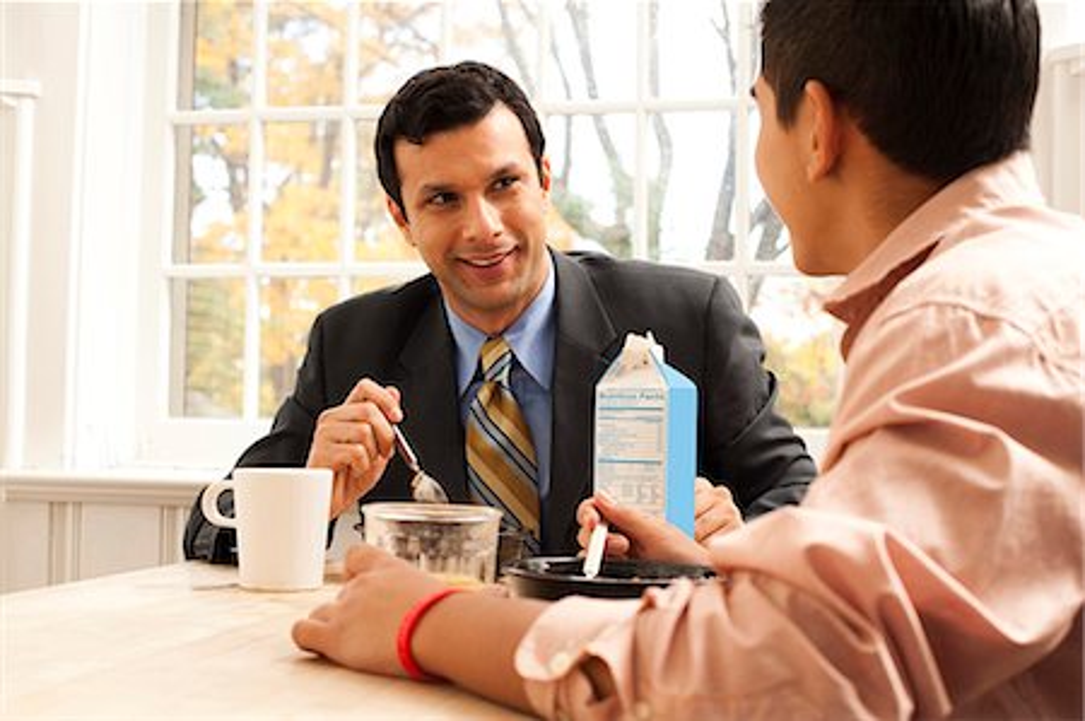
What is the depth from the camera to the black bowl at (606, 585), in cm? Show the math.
Edges: (502, 576), (714, 576)
Real span across the view ≈ 16.5 cm
Span in the image = 714 − 502 = 212 px
Focal length ≈ 1400 px
Distance from the camera = focal length × real span ÷ span in the image = 1400 × 16.5 ÷ 212 = 109.0 cm
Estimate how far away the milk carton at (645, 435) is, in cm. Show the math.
Edges: (650, 333), (646, 514)
Real span across the view ≈ 17.7 cm
Span in the image = √((650 − 646)² + (514 − 333)²) = 181 px
Distance from the camera = focal length × real span ÷ span in the image = 1400 × 17.7 ÷ 181 = 136.9 cm
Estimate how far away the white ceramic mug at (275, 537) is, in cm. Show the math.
Edges: (201, 510), (330, 510)
Real span across the view ≈ 13.3 cm
Span in the image = 330 − 201 = 129 px
Distance from the camera = focal length × real span ÷ span in the image = 1400 × 13.3 ÷ 129 = 144.3 cm
